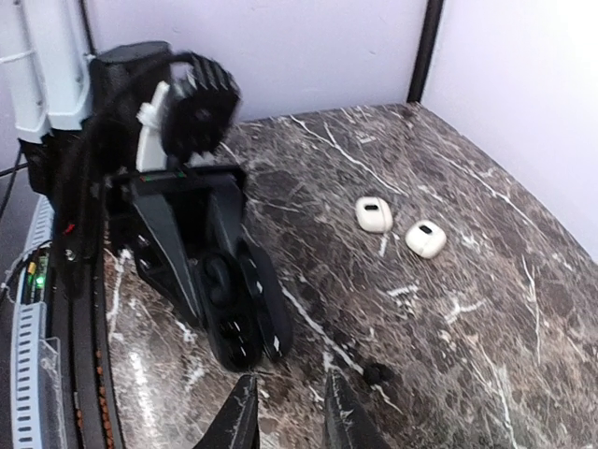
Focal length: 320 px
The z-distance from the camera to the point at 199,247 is 0.219m.
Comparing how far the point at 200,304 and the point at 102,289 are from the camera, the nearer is the point at 200,304.
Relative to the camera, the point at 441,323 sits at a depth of 0.310m.
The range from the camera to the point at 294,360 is 0.280m.
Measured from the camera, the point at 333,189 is 0.455m away.
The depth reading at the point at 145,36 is 0.444m.
